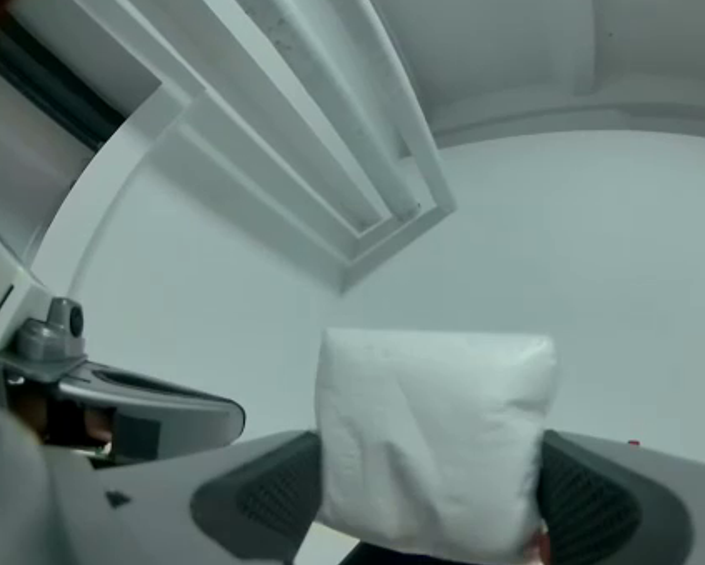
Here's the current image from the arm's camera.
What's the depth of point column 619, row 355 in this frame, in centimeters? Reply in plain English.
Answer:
By my estimate, point column 619, row 355 is 44.7cm from the camera.
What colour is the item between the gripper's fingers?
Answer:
White
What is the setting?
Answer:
It looks like an indoor space with plain, pale walls and a pale ceiling.
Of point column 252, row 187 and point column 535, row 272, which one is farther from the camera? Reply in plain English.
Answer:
Depth comparison of point column 535, row 272 and point column 252, row 187: the farther is point column 252, row 187.
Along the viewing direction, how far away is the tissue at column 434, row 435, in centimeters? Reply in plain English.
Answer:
Looking through the camera, the tissue at column 434, row 435 is about 6.2cm away.
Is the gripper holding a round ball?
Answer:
No, it's a squarish, soft-looking packet.
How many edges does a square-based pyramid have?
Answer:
Eight
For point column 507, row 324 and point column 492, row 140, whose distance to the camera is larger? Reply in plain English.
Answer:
Of point column 507, row 324 and point column 492, row 140, the one with the larger depth is point column 492, row 140.
